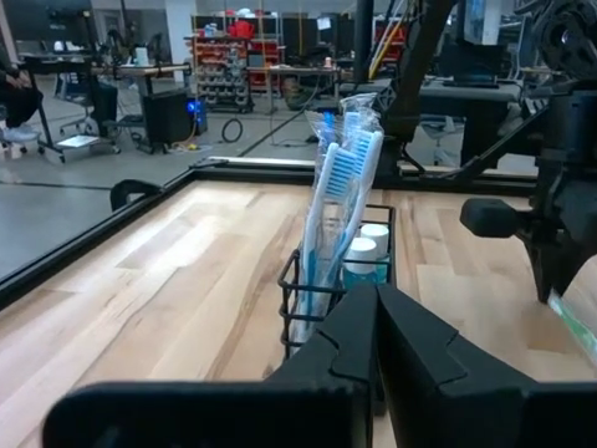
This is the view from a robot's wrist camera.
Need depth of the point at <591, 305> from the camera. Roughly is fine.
0.41 meters.
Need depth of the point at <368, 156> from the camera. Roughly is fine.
0.23 meters.
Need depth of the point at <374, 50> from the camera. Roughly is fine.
1.13 meters.
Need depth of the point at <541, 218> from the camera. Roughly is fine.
0.36 meters.
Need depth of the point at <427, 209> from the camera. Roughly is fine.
0.68 meters.
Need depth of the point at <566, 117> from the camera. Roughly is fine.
0.32 meters.
